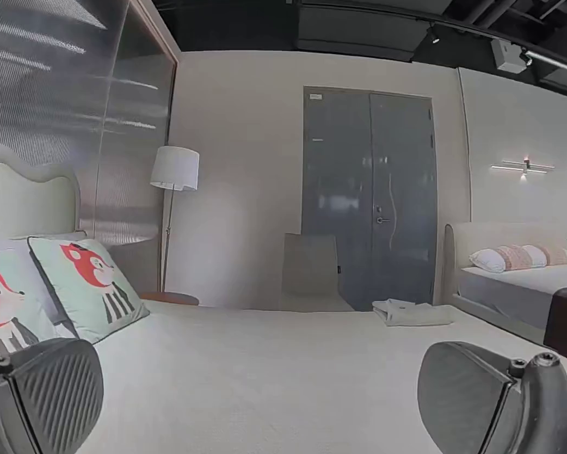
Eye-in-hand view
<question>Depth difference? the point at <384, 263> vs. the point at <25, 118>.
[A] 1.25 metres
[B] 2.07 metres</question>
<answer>[B] 2.07 metres</answer>
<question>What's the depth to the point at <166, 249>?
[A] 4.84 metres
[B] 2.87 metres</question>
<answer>[B] 2.87 metres</answer>
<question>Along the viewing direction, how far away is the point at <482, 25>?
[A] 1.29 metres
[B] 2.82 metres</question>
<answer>[B] 2.82 metres</answer>
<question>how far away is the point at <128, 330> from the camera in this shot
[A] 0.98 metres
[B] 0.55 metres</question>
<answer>[A] 0.98 metres</answer>
